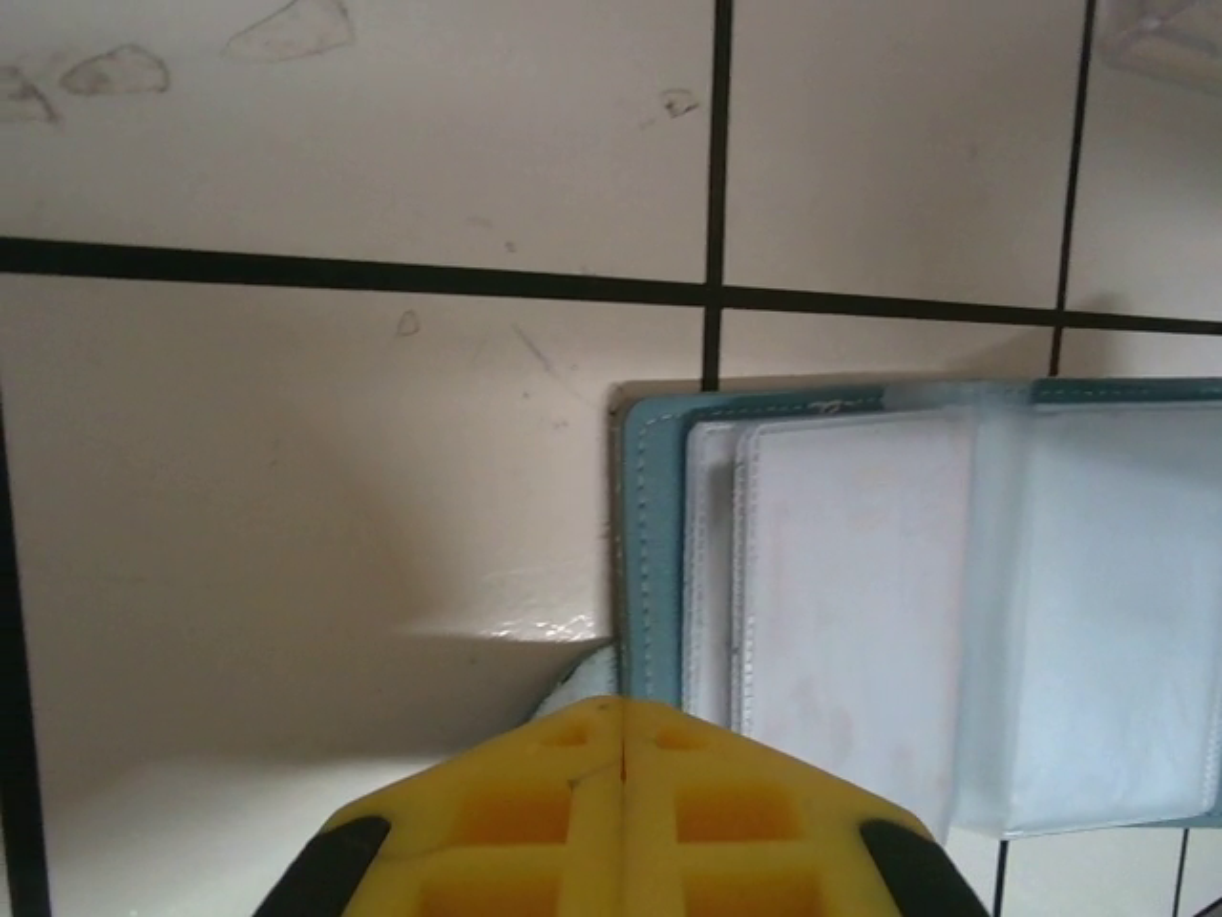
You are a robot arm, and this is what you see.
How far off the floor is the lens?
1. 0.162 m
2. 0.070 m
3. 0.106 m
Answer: 3.
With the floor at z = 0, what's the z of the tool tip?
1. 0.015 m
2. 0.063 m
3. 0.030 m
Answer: 3.
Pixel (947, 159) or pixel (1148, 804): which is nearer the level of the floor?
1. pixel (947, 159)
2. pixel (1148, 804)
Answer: 1.
